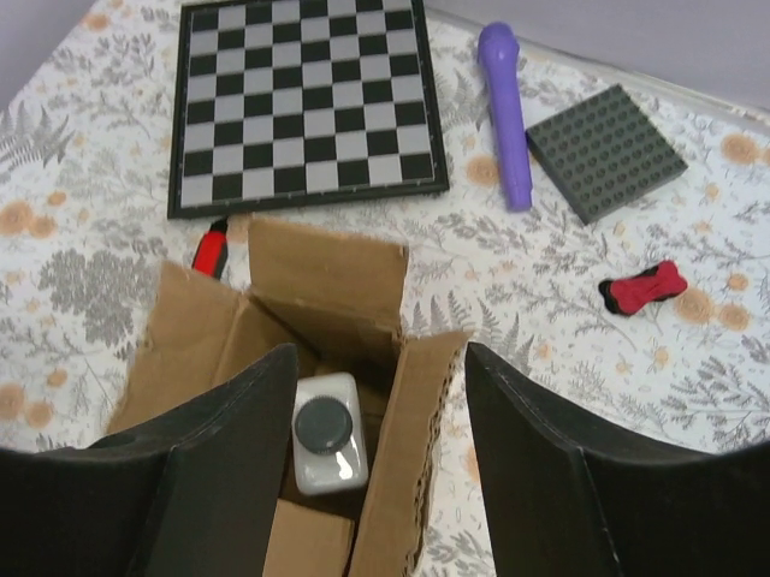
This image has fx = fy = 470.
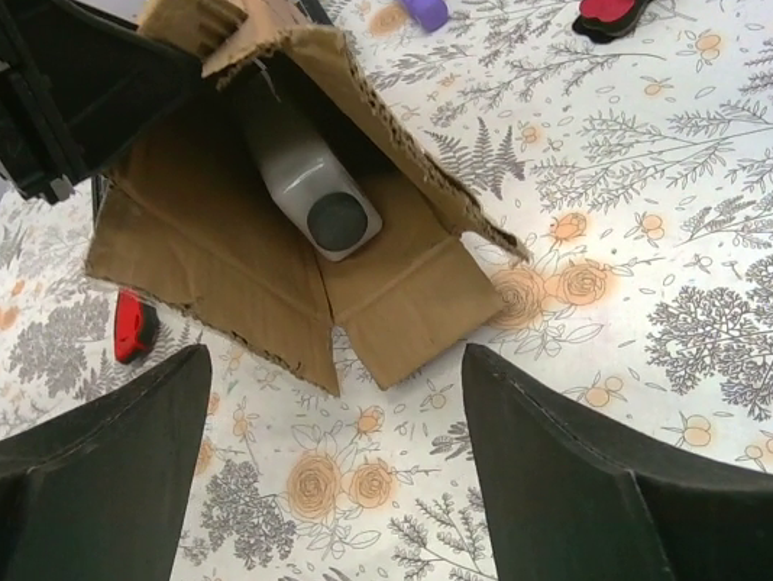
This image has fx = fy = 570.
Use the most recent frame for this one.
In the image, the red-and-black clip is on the right.
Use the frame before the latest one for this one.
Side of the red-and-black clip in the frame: left.
